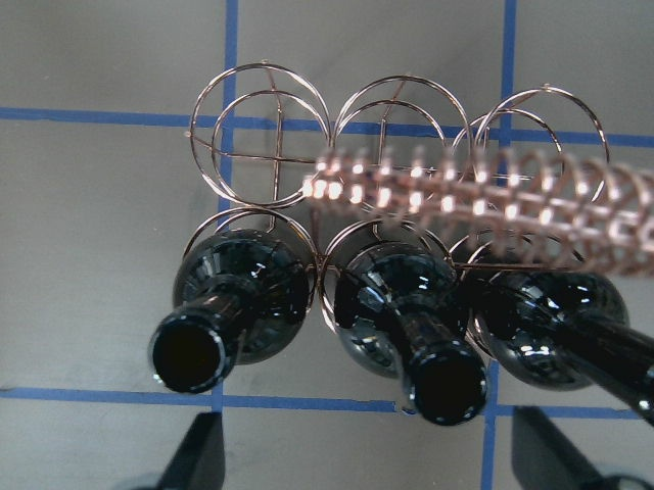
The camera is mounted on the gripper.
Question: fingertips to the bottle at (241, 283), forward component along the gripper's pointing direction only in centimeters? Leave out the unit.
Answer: 4.6

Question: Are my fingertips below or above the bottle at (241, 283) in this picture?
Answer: below

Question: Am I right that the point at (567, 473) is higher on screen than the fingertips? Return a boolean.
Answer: false

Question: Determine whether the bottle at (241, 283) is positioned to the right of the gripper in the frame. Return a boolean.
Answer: false

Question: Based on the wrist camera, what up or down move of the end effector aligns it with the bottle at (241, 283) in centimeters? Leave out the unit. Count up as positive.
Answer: 3.8

